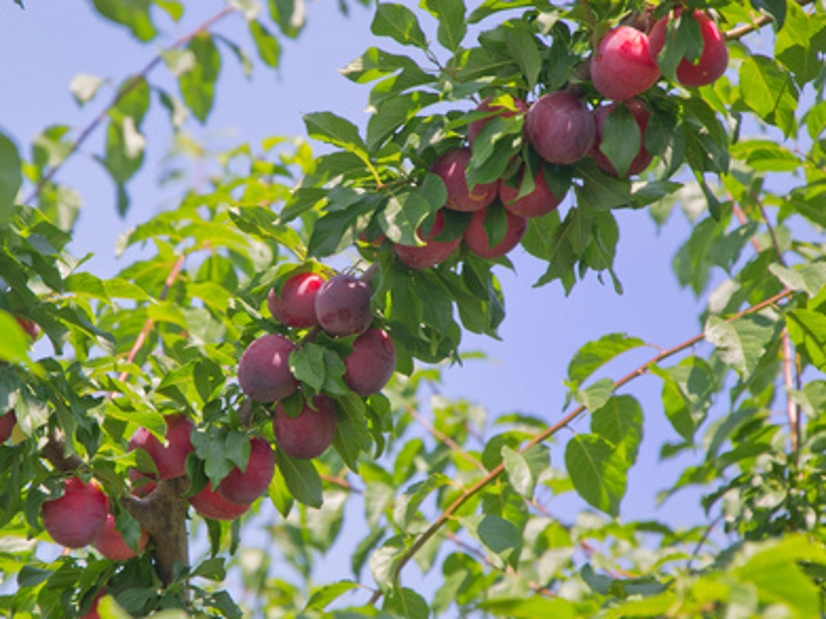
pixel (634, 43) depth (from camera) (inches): 40.0
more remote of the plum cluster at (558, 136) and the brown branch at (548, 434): brown branch
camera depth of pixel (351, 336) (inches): 43.5
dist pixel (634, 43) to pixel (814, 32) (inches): 6.9
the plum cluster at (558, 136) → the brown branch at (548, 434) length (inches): 11.4
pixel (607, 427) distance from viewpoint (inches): 49.2
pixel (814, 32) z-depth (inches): 43.4
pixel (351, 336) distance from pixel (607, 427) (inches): 10.8
